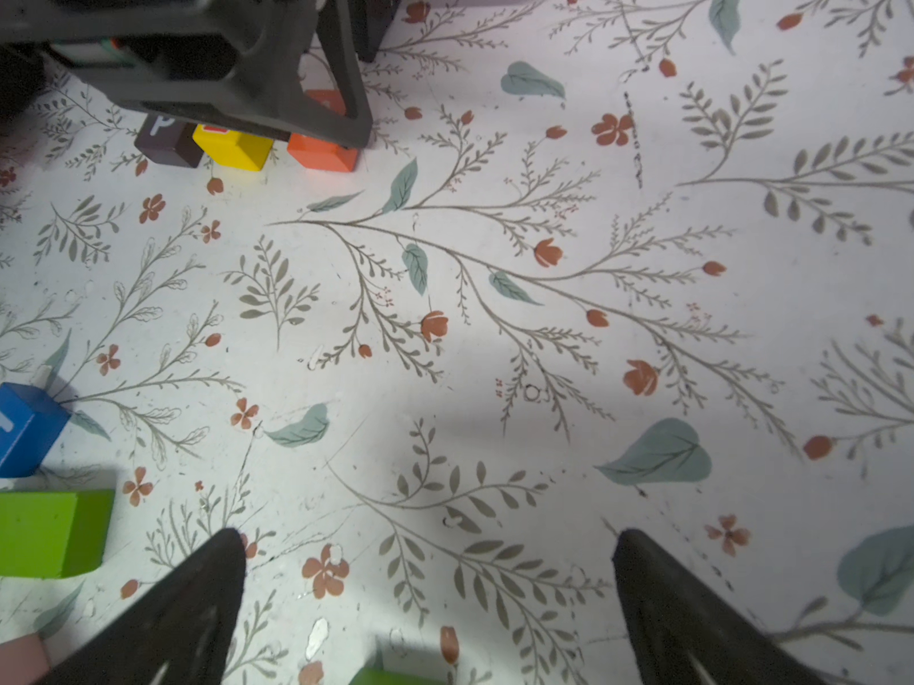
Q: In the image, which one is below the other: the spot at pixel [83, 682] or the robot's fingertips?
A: the spot at pixel [83, 682]
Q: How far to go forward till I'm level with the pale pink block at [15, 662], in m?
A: about 0.014 m
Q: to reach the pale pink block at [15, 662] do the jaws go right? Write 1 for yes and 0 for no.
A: 0
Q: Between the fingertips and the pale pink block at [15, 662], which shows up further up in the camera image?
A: the fingertips
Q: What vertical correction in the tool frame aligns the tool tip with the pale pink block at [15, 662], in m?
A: 0.078 m down
